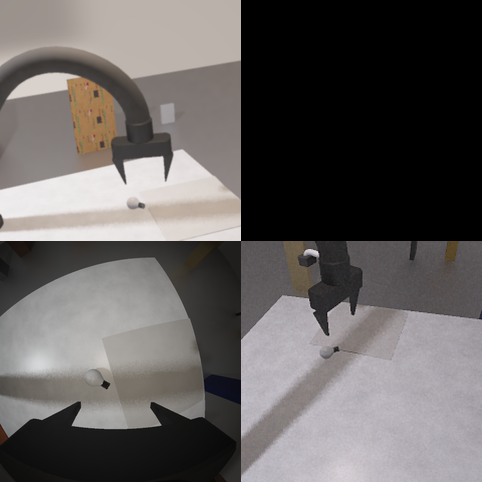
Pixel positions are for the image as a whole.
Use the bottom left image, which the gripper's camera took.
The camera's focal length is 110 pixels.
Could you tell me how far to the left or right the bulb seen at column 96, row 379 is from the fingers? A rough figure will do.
4cm left
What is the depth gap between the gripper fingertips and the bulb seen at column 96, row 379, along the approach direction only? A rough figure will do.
7cm
